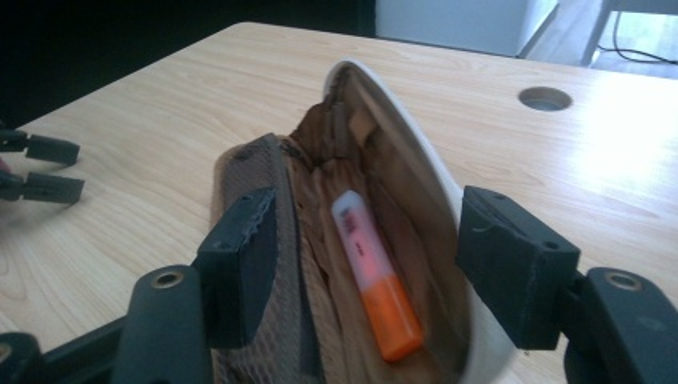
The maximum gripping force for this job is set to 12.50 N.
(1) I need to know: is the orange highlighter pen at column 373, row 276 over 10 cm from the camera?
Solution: Yes
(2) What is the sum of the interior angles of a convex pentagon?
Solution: The interior angles of a convex pentagon sum to 540 degrees.
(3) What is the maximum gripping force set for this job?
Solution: 12.50 N
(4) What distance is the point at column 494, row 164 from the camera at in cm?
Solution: Approx. 29.4 cm
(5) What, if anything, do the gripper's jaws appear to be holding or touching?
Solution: The jaws are positioned on either side of an open pouch and appear to be holding or touching it.
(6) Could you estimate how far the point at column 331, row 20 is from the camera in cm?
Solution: Approx. 159.0 cm
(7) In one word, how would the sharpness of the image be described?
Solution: Soft
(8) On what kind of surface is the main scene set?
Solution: A light wood-grain tabletop
